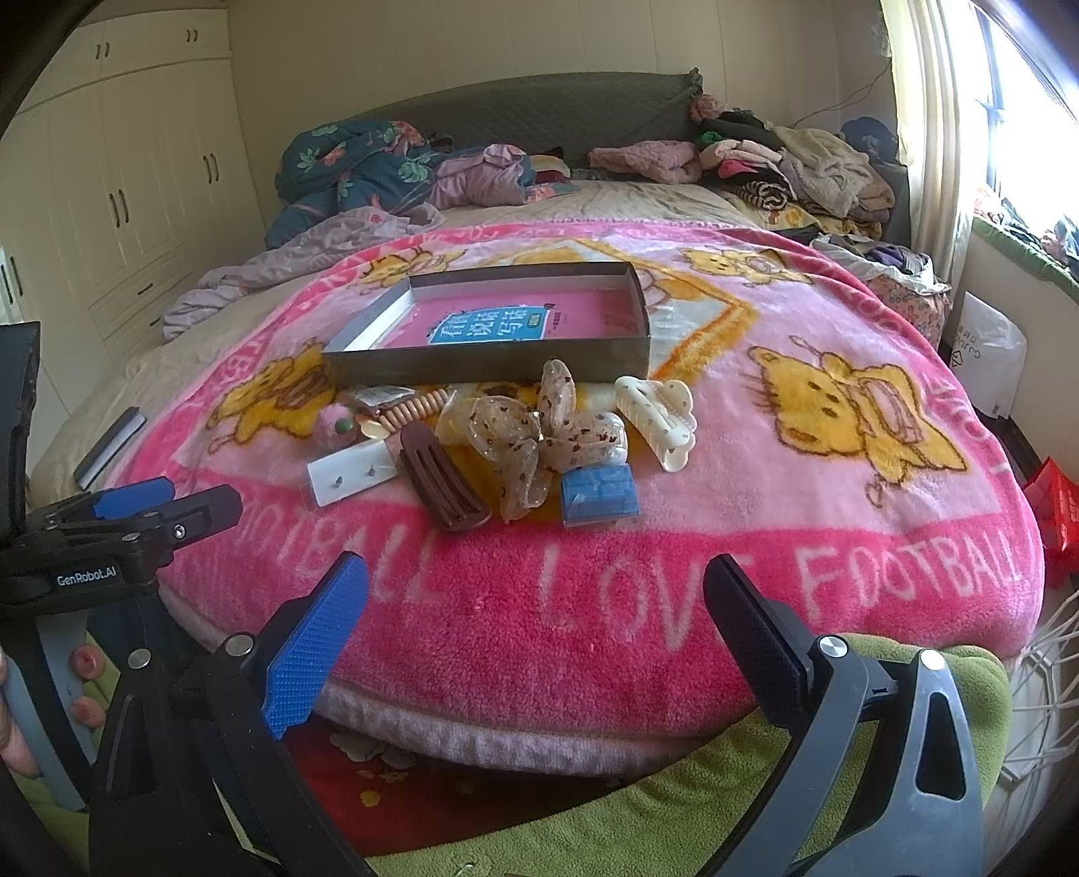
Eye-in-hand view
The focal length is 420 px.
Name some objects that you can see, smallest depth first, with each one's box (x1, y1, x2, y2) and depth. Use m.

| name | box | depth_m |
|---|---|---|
| translucent bow scrunchie | [467, 360, 628, 522] | 0.249 |
| brown hair clip | [400, 421, 492, 532] | 0.257 |
| white hair claw clip | [616, 376, 697, 472] | 0.270 |
| open gray box | [324, 262, 651, 387] | 0.349 |
| teal floral blanket | [266, 119, 446, 249] | 1.138 |

